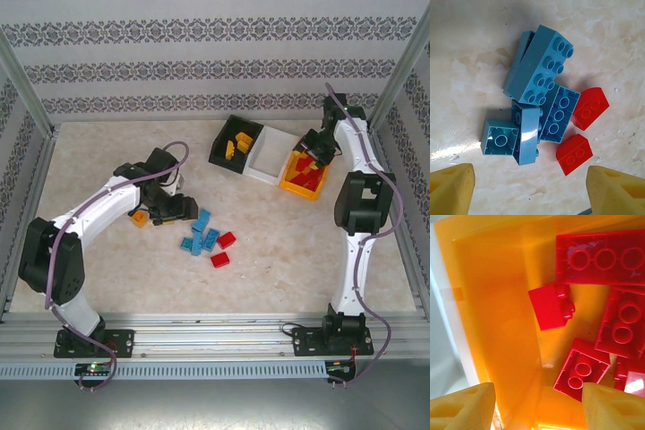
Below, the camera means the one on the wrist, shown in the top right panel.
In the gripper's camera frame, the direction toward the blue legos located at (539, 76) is up.
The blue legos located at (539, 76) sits 14.5 centimetres from the camera.
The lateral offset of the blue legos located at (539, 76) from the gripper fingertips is 0.7 centimetres to the right.
